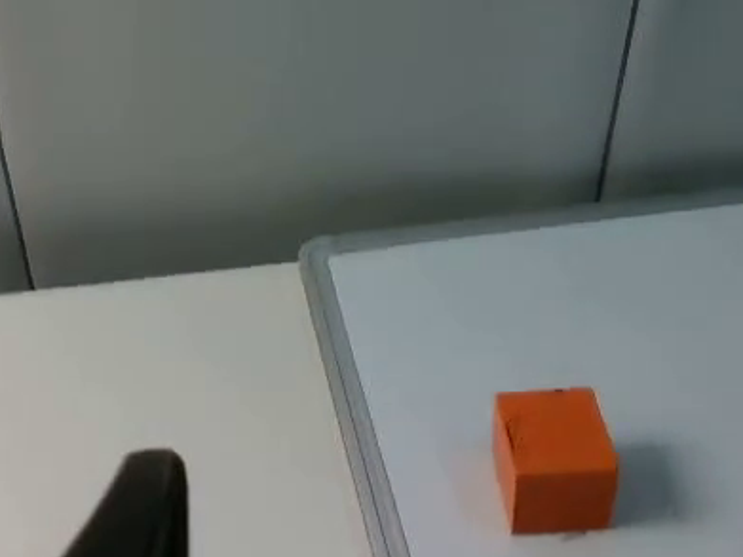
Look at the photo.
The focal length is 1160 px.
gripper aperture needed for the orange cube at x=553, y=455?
approx. 5.9 centimeters
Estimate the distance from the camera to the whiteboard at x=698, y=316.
approx. 70.8 centimeters
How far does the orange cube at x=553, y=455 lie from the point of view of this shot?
approx. 56.7 centimeters
